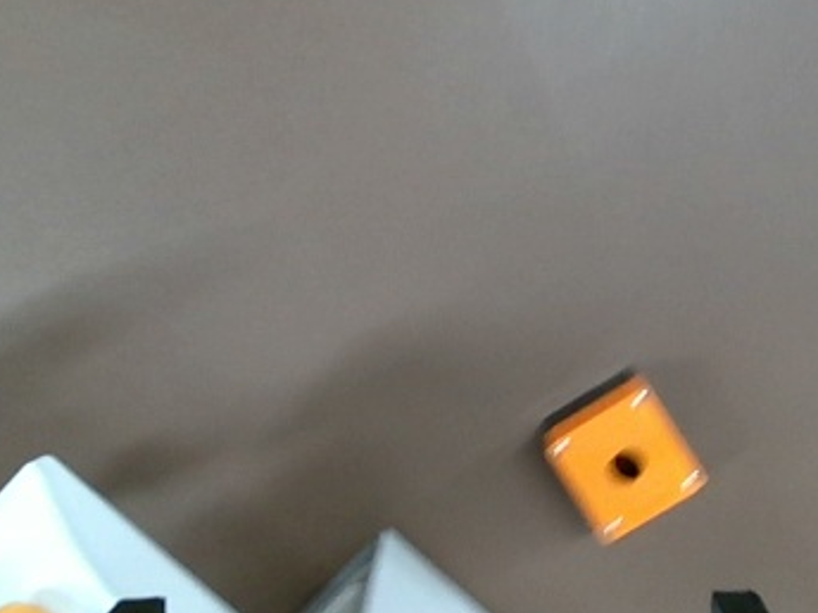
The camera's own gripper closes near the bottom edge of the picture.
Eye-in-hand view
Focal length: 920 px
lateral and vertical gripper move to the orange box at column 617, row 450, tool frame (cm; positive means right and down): (8.8, 10.0)
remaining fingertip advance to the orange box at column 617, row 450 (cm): 41.7
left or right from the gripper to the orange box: right
